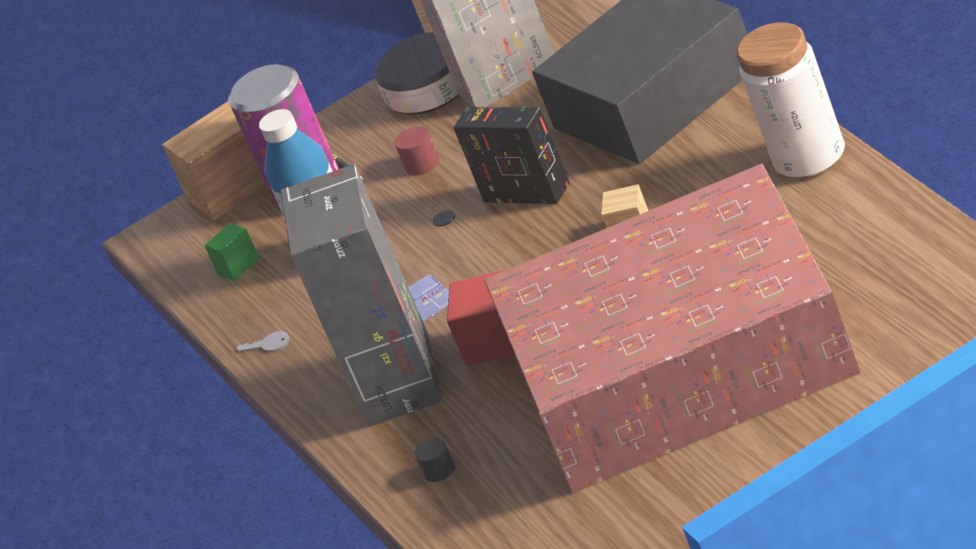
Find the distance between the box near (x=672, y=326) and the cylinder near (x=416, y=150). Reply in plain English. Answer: The distance is about 0.49 metres.
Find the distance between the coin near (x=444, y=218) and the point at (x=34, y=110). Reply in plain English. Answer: The distance is about 2.16 metres.
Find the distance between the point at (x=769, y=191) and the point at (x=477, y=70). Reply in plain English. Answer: The distance is about 0.45 metres.
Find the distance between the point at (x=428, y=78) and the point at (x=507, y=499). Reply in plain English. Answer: The distance is about 0.58 metres.
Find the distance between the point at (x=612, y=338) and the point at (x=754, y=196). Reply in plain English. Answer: The distance is about 0.19 metres.
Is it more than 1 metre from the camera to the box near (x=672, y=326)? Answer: yes
